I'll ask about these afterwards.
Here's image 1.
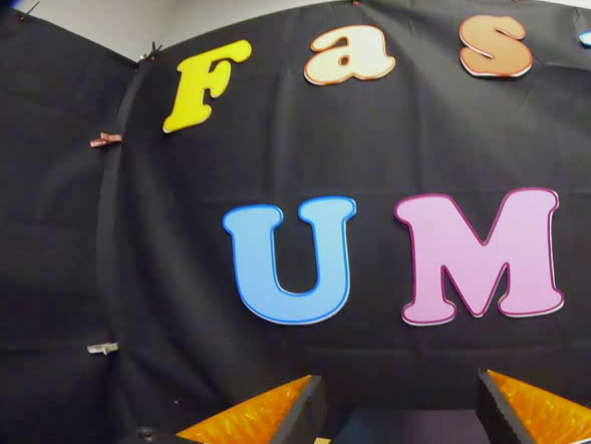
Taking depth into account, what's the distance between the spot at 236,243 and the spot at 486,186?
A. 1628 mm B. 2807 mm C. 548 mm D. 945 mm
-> C
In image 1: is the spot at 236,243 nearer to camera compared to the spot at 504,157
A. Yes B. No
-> B
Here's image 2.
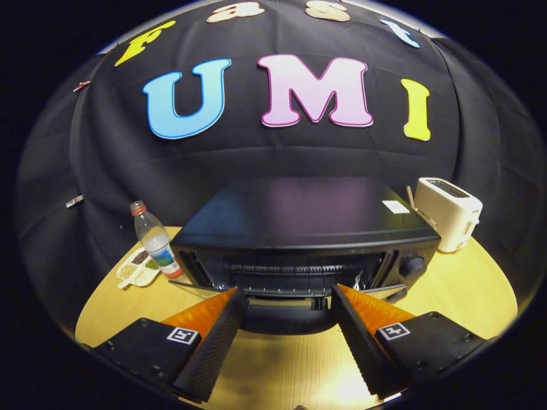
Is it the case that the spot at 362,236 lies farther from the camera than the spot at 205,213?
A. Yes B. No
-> B
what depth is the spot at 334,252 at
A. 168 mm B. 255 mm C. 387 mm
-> A
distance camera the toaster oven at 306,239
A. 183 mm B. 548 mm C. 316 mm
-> A
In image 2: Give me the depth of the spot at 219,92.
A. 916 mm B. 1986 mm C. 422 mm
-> C
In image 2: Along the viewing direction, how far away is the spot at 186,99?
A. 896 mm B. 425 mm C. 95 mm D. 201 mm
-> B
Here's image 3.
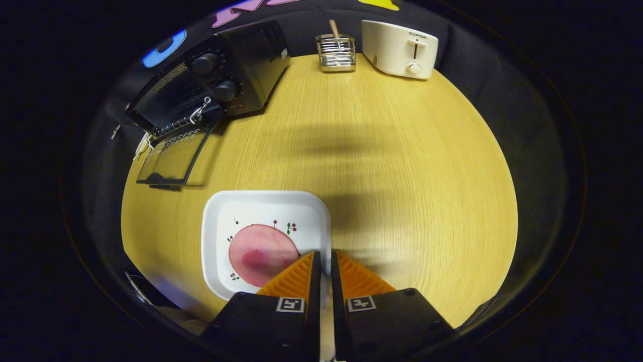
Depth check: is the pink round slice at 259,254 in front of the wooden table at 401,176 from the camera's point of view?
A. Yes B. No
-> A
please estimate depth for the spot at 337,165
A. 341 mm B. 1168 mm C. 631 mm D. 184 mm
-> D
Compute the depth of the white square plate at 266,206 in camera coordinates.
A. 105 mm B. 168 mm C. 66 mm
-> B
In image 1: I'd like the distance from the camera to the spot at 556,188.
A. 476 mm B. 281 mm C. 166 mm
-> A
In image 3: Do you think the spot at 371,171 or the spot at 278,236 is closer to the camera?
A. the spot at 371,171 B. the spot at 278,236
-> B
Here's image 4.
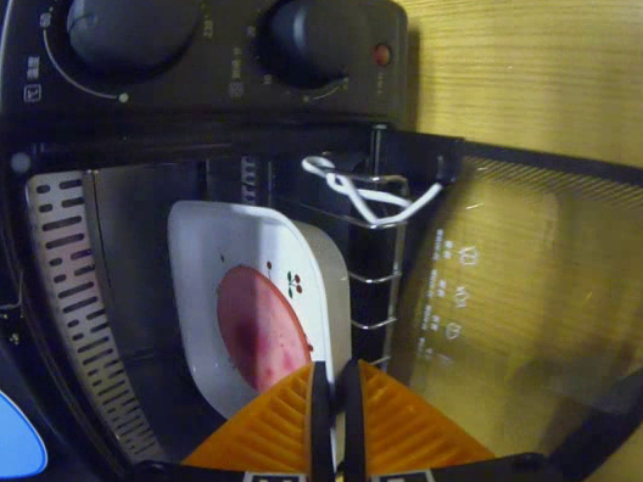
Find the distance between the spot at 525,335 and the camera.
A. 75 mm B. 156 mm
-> B
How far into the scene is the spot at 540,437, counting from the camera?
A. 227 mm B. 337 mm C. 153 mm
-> C
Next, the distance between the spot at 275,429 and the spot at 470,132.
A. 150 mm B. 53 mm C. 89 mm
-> A
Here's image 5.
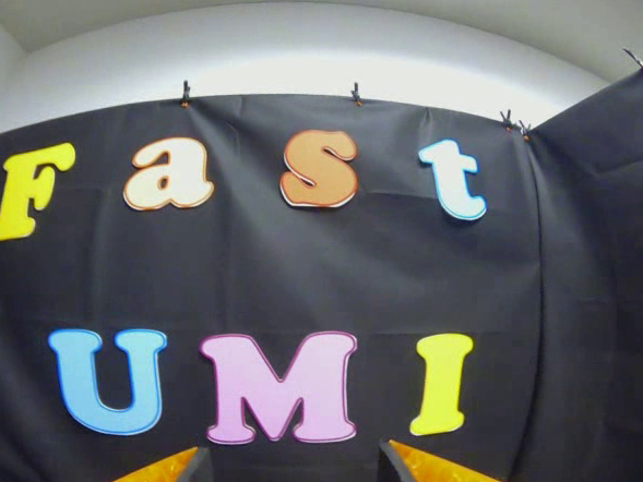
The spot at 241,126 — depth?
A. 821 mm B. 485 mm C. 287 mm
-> A
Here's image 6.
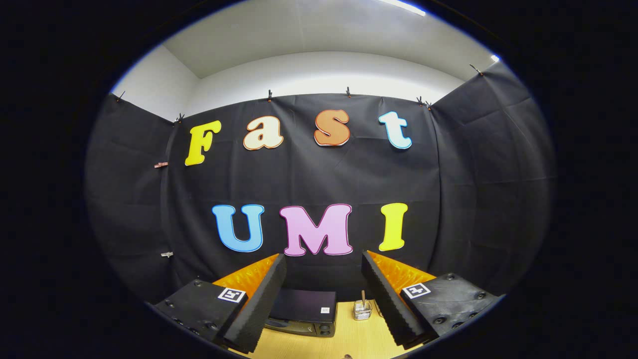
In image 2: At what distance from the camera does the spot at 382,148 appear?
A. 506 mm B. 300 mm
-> A
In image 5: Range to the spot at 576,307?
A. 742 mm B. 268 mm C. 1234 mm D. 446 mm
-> A
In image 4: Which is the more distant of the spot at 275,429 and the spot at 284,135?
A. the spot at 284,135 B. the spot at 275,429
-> A
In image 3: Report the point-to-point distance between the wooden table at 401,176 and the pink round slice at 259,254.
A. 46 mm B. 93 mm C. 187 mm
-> C
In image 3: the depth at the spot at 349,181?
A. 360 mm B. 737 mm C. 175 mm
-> C
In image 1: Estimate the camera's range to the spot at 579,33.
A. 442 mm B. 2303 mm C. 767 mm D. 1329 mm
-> A
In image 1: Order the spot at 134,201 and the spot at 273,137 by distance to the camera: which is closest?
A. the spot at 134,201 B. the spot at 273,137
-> B
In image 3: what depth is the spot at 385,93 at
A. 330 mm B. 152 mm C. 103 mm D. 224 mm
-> D
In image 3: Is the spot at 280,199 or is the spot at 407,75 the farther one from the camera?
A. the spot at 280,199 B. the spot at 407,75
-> B
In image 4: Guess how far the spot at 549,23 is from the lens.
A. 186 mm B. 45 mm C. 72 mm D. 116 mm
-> D
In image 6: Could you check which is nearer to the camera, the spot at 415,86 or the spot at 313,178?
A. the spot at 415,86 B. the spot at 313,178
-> B
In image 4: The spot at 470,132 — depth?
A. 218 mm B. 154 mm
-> B
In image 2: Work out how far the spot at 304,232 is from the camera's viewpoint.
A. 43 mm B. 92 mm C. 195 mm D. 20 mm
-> C
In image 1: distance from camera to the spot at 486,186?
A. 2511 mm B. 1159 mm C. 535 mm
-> C
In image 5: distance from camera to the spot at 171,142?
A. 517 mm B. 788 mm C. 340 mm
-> B
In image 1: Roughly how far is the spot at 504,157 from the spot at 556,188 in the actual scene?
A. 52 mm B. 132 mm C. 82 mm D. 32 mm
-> B
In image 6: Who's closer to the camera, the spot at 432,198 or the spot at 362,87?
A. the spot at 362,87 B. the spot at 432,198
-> B
